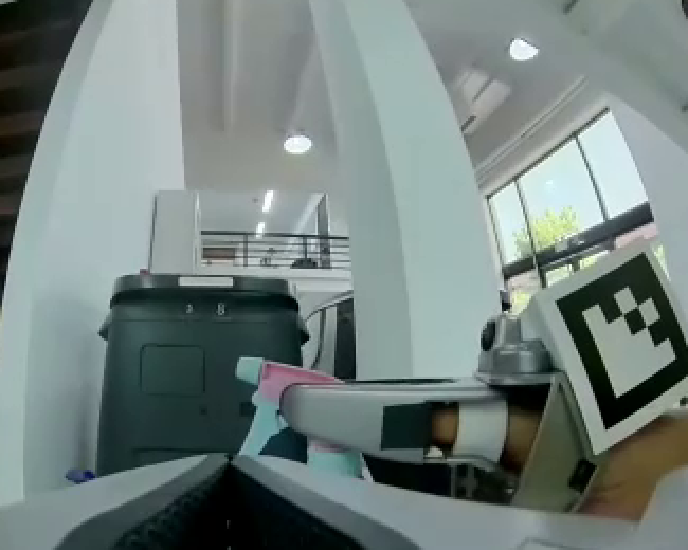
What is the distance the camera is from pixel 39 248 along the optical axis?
0.52 m

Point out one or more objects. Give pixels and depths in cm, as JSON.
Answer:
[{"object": "black bin", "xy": [200, 371], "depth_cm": 67.0}]

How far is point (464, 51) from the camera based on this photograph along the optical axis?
15.186ft

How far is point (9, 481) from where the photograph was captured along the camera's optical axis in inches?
14.10

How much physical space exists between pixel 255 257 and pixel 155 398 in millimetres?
5610

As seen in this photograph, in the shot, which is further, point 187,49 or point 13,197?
point 187,49

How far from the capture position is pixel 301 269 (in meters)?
6.01

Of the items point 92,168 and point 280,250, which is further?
point 280,250

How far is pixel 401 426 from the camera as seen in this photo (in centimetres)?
13.6

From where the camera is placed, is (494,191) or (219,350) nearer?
(219,350)

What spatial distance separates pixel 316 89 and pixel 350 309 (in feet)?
19.50

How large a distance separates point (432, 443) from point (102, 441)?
32.23 inches

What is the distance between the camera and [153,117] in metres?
1.58

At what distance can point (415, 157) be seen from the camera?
2.163 feet

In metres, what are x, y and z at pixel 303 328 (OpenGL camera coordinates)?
(-0.109, -0.153, -0.907)

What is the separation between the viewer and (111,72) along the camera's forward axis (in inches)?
34.99

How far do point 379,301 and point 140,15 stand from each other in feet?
5.80

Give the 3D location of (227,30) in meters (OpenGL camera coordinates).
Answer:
(-1.552, 4.068, -4.395)
